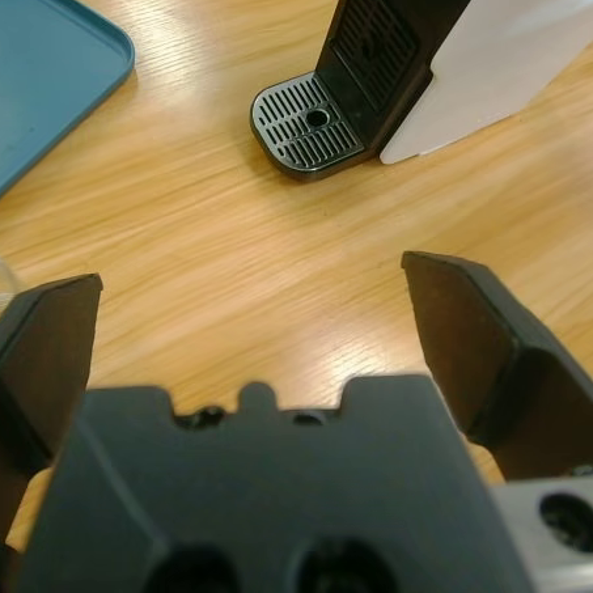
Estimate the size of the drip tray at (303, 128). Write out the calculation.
Physical span ~ 8.7 cm
Edge pixels: (274, 85), (330, 173)
Span in pixels = sqrt((330 - 274)**2 + (173 - 85)**2) = 104 px
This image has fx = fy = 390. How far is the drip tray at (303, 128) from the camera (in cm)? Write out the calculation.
Distance = focal length * physical span / span in pixels = 390 * 8.7 / 104 = 32.6 cm
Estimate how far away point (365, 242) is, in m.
0.322
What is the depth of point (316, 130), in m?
0.313
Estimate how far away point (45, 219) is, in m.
0.289
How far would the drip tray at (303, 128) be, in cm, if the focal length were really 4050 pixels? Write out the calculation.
Distance = focal length * physical span / span in pixels = 4050 * 8.7 / 104 = 338.8 cm
